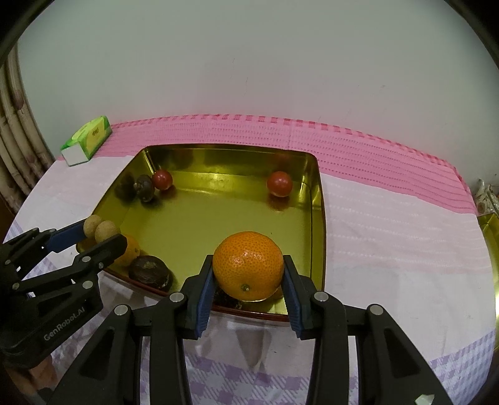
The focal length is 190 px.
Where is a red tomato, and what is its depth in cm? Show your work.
Location: (279, 184)
Opposite edges: (266, 184), (292, 184)
Span in pixels = 292 - 266 = 26 px
Real span ≈ 3.0 cm
Distance = focal length * real span / span in pixels = 190 * 3.0 / 26 = 21.9 cm
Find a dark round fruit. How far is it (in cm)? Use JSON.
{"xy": [148, 270], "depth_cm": 15.0}
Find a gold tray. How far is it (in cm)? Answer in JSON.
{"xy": [219, 196], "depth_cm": 23.7}
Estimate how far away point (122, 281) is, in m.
0.17
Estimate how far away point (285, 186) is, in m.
0.21
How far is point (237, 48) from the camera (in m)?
0.26
